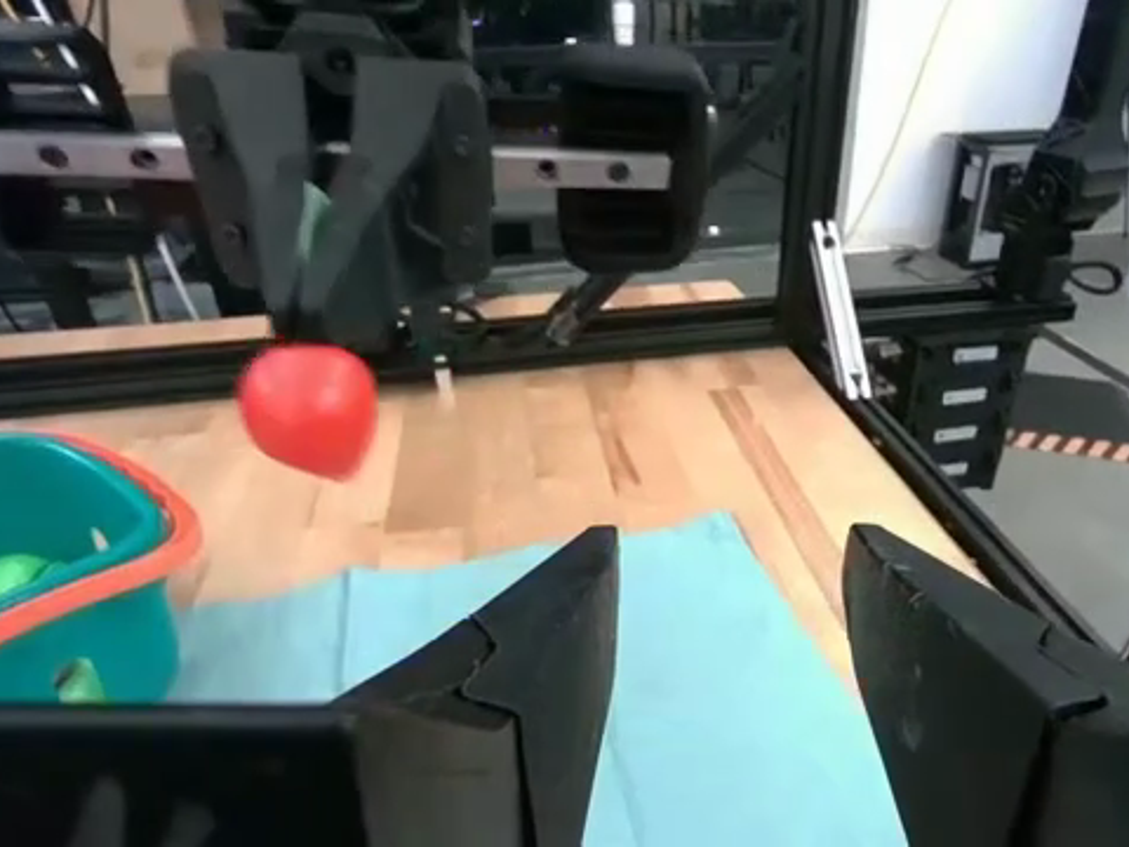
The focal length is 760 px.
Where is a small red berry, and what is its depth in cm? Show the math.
Pixel: (309, 405)
Endpoints: (287, 464), (326, 346)
Size in pixels = sqrt((326 - 287)^2 + (464 - 346)^2) = 124 px
True size ≈ 2.4 cm
Depth = focal length * true size / size in pixels = 760 * 2.4 / 124 = 14.7 cm
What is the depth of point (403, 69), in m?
0.186
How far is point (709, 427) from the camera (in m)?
0.555
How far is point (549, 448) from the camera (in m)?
0.529
